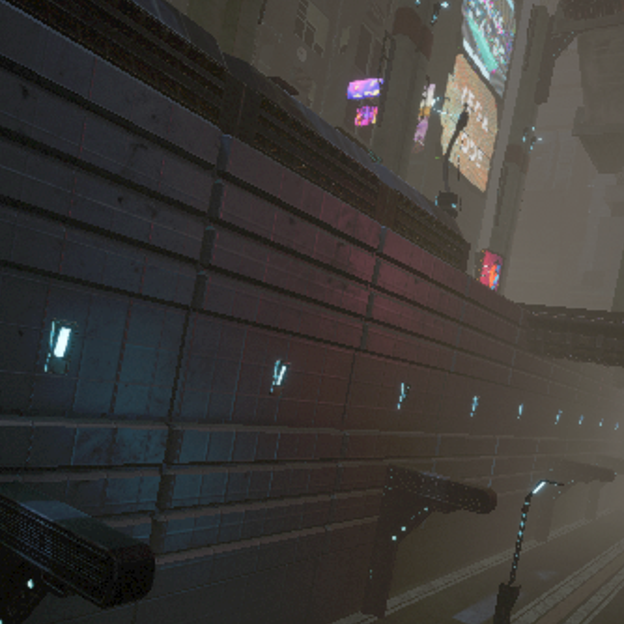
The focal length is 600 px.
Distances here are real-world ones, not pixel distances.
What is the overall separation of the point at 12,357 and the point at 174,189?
4.16 m

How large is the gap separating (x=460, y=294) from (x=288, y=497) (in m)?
10.2

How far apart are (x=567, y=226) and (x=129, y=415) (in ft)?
200

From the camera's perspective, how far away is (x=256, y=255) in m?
13.7

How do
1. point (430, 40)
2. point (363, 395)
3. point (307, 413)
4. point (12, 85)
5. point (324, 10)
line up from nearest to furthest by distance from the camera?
point (12, 85), point (307, 413), point (363, 395), point (430, 40), point (324, 10)

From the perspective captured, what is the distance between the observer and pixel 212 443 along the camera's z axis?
1303 cm

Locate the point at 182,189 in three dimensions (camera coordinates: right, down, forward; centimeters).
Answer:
(-237, -222, 1207)

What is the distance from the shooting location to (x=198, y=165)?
1253cm

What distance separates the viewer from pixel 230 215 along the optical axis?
42.7 ft

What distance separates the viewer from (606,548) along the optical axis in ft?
107

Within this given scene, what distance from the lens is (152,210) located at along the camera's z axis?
11595 mm

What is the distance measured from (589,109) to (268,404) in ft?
112

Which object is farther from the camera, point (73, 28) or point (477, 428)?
point (477, 428)

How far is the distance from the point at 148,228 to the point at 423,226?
36.9ft

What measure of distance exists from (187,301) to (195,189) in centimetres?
215

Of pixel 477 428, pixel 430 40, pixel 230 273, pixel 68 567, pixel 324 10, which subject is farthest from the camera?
pixel 324 10

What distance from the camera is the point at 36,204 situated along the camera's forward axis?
396 inches

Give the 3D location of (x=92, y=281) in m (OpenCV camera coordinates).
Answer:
(-3.65, -0.44, 10.79)

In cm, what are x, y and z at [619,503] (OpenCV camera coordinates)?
(2896, 1800, 5156)

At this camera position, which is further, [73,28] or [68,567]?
[73,28]

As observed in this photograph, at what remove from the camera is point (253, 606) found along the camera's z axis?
14.7m

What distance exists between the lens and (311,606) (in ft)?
54.4

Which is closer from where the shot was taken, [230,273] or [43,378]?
[43,378]
